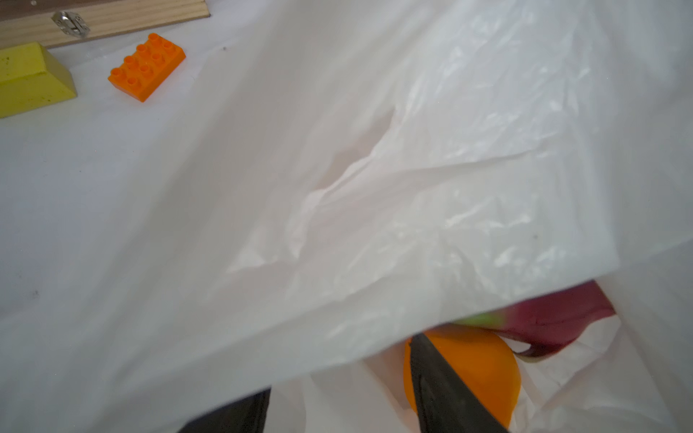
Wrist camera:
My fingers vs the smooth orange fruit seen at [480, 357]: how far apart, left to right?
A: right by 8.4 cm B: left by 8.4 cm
A: right by 8.4 cm
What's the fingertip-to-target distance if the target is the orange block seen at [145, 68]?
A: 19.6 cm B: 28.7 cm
B: 28.7 cm
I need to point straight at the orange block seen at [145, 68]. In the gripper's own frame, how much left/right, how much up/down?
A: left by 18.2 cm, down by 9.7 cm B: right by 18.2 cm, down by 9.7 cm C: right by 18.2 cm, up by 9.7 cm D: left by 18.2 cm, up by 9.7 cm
D: left by 18.2 cm, up by 9.7 cm
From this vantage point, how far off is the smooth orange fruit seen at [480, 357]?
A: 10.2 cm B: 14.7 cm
B: 14.7 cm
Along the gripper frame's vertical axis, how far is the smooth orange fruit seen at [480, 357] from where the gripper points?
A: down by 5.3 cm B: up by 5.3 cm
A: down by 5.3 cm
